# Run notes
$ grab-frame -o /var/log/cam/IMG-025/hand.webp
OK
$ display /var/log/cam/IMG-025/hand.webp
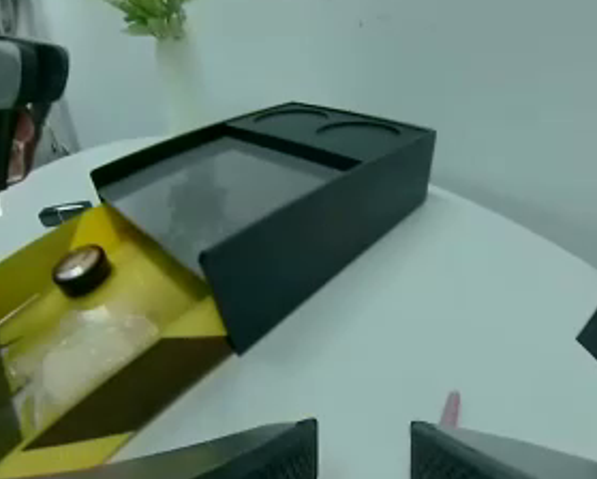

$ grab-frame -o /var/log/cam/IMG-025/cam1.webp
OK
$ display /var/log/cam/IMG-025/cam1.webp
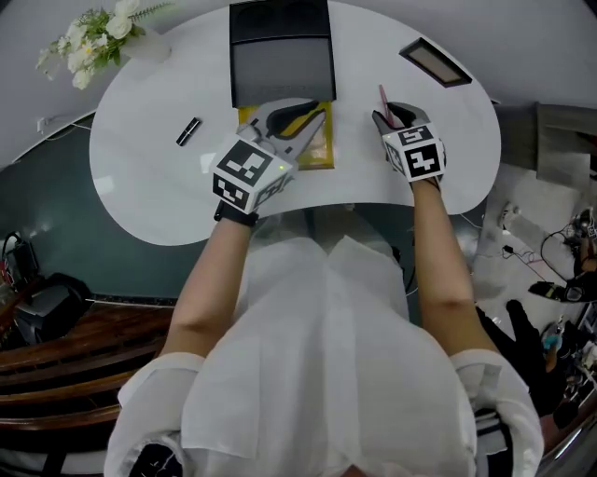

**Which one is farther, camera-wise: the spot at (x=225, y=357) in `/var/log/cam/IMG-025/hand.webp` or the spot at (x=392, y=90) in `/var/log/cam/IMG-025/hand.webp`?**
spot at (x=392, y=90) in `/var/log/cam/IMG-025/hand.webp`

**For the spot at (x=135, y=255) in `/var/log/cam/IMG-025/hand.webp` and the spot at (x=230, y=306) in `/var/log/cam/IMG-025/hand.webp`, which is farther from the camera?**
spot at (x=135, y=255) in `/var/log/cam/IMG-025/hand.webp`

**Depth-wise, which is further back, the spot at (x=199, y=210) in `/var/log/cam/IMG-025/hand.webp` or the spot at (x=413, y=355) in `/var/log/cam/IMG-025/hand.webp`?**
spot at (x=199, y=210) in `/var/log/cam/IMG-025/hand.webp`

